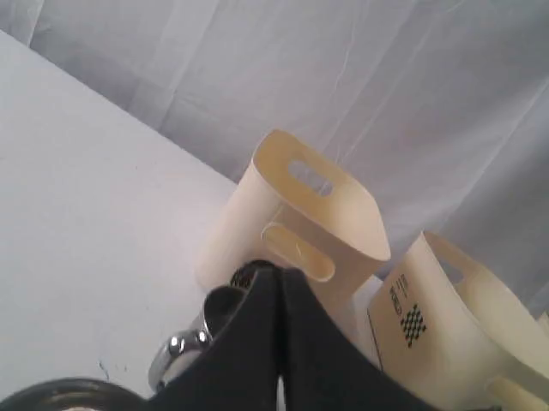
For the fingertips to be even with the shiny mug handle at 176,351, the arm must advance 13.2 cm.
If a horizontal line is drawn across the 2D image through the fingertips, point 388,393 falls below it.
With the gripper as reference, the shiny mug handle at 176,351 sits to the left.
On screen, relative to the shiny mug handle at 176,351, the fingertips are higher.
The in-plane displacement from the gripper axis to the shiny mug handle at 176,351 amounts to 6.8 cm to the left and 13.6 cm down.
